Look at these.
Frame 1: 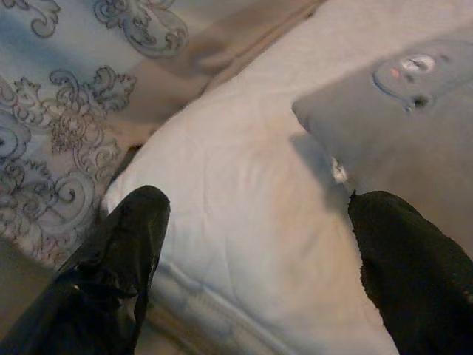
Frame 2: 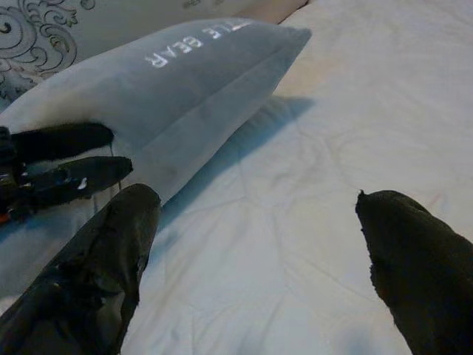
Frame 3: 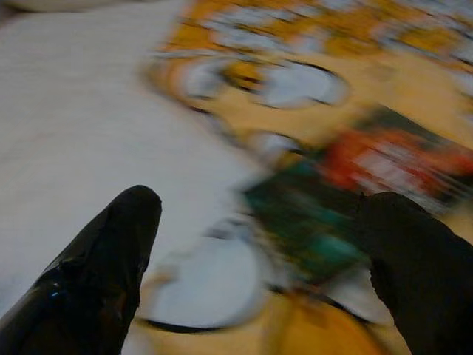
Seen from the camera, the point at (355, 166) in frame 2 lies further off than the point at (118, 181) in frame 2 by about 103 millimetres.
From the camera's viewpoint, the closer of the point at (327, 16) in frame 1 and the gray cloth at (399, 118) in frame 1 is the gray cloth at (399, 118) in frame 1.
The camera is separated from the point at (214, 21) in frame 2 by 347 millimetres.
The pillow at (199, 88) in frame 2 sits 307 millimetres from the camera.
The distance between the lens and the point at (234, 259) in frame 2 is 287 millimetres.
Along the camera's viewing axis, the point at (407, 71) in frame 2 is 446 millimetres out.
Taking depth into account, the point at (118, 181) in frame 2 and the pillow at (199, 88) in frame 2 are 130 millimetres apart.
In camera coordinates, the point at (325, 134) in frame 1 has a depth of 267 millimetres.
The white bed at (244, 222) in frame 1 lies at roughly 309 millimetres from the camera.
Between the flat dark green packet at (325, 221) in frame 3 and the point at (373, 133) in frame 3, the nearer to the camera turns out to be the flat dark green packet at (325, 221) in frame 3.
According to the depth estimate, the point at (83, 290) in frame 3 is 59 millimetres from the camera.
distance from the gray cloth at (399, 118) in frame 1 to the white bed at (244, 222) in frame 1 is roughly 171 millimetres
